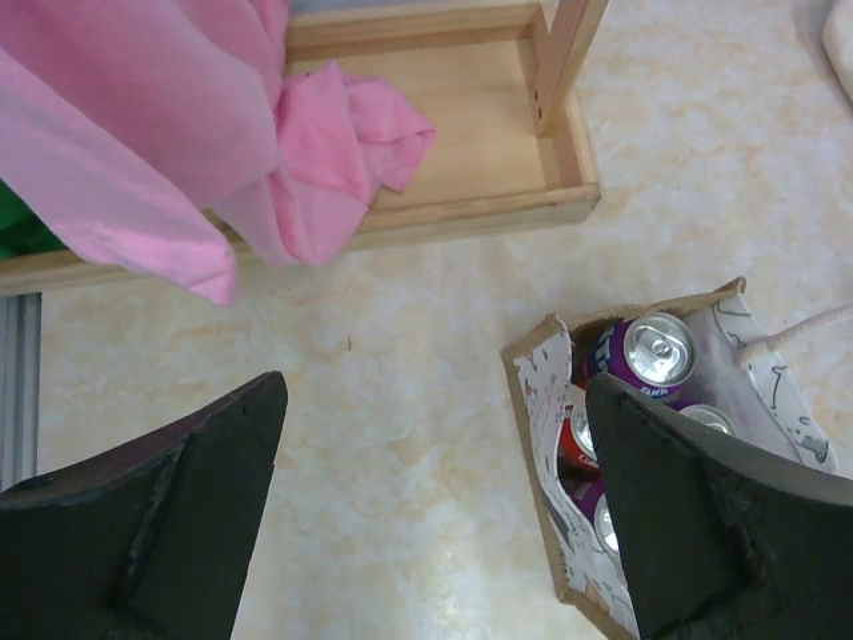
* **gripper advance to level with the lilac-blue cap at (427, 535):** not in this picture
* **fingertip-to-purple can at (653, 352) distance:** 10.6 inches
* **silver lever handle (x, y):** not in view
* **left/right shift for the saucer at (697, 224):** no saucer in view
